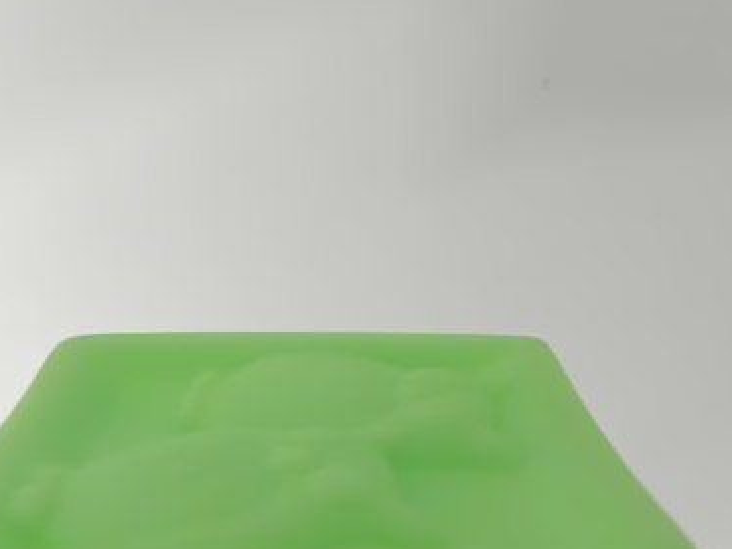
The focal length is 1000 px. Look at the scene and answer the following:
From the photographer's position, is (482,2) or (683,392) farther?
(683,392)

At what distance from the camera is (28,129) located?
214 millimetres

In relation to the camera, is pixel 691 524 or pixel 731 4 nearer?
pixel 731 4

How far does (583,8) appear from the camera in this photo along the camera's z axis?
8.47 inches

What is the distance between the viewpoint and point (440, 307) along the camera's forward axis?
22.8 centimetres

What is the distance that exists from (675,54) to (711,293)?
5.3 centimetres

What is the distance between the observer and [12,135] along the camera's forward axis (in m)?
0.214

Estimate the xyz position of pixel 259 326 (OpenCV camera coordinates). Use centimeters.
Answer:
(-2.4, 1.2, 22.6)

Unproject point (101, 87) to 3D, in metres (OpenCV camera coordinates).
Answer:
(-0.056, -0.039, 0.213)

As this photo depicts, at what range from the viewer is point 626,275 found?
0.228 meters

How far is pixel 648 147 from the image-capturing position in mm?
222

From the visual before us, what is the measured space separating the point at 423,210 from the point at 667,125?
55 mm

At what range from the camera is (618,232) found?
0.226 m

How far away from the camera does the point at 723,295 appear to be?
23.1 centimetres

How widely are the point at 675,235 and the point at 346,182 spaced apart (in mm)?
74

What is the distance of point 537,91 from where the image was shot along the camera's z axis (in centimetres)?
21.8

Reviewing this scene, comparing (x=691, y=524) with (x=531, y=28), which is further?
(x=691, y=524)

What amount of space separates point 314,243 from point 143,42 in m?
0.056

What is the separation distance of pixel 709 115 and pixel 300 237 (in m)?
0.091

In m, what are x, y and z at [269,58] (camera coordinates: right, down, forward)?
(-0.020, -0.045, 0.213)

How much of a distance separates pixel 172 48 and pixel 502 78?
0.229 feet
